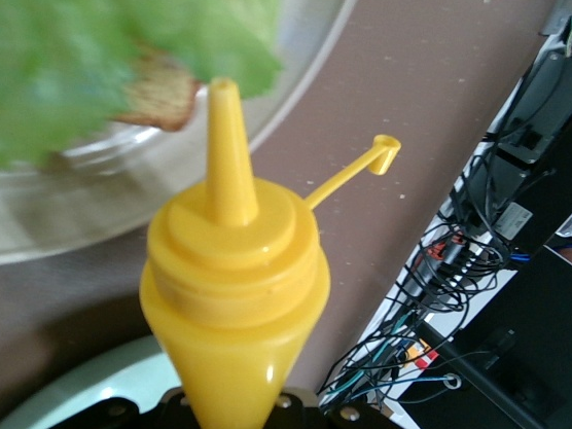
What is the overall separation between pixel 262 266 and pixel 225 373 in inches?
1.00

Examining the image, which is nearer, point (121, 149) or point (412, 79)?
point (121, 149)

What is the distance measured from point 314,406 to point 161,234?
69mm

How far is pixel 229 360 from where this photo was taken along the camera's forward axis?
81 millimetres

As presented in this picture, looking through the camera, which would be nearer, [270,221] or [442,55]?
[270,221]

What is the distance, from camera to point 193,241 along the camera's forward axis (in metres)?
0.078

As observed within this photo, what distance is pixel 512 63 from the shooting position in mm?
392

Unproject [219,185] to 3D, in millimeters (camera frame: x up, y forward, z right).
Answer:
(6, 79, -13)

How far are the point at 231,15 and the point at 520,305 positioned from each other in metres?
0.742

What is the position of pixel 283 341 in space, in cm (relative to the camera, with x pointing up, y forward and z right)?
(-2.7, 8.3, -0.1)

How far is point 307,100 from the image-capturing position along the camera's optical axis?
21.2cm

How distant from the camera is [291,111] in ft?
0.686

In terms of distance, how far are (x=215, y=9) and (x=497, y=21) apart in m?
0.295

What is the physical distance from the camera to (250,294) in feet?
0.251

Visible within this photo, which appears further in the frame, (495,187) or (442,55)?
(495,187)

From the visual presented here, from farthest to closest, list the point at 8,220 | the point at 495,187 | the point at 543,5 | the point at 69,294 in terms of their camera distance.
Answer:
1. the point at 495,187
2. the point at 543,5
3. the point at 69,294
4. the point at 8,220

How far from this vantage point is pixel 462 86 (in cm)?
34.1

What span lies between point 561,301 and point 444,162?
401 millimetres

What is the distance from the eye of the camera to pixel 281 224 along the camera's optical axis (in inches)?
3.28

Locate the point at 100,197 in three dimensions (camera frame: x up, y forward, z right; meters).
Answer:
(0.006, 0.139, -0.066)

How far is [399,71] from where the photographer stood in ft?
0.848

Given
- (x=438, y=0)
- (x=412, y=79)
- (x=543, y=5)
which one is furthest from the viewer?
(x=543, y=5)
